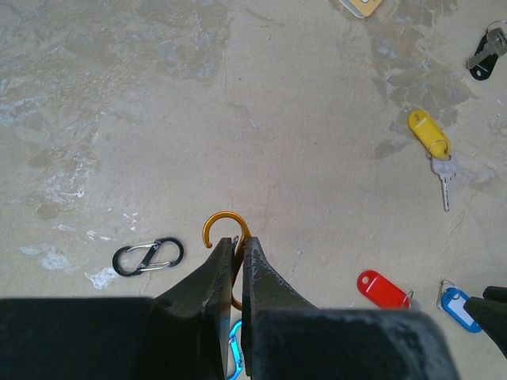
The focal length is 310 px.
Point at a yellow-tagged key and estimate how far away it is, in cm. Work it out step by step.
Position in the image: (421, 124)
Edges: (411, 112), (448, 156)
Apparent span = √((448 − 411)² + (156 − 112)²) = 57 px
Actual span ≈ 5.0 cm
Depth = focal length × actual span / apparent span = 310 × 5.0 / 57 = 27.2 cm
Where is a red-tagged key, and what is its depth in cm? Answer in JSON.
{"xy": [374, 285], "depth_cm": 25.3}
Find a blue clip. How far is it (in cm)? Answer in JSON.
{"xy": [233, 340], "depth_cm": 4.7}
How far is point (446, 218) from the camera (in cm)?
27.0
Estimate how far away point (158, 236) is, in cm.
23.2
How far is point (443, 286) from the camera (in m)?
0.265
